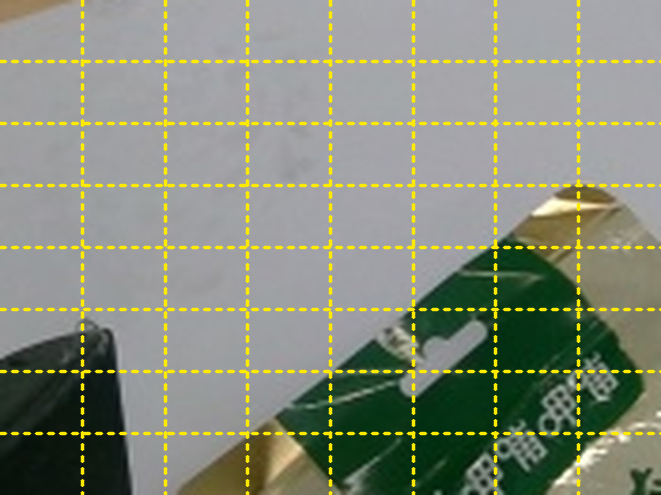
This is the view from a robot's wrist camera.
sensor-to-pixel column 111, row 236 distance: 27 centimeters
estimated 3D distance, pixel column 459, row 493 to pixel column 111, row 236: 15 centimeters
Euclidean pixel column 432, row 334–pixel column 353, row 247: 8 centimeters
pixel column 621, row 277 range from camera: 19 centimeters
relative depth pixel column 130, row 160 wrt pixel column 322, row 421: 14 centimeters
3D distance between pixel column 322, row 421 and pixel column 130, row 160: 17 centimeters
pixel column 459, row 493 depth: 16 centimeters
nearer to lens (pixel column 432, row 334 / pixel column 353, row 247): Pixel column 432, row 334
